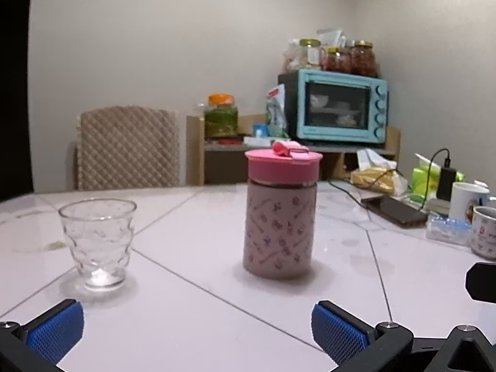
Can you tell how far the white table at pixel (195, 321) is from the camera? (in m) About 0.329 metres.
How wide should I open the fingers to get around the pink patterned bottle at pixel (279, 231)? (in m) About 0.080 metres.
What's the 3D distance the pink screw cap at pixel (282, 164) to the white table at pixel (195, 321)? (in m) About 0.183 metres.
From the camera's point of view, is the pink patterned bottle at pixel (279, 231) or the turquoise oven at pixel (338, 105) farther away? The turquoise oven.
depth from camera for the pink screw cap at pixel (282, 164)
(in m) About 0.368 metres.
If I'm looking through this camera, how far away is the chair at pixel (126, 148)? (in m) About 1.420 metres.
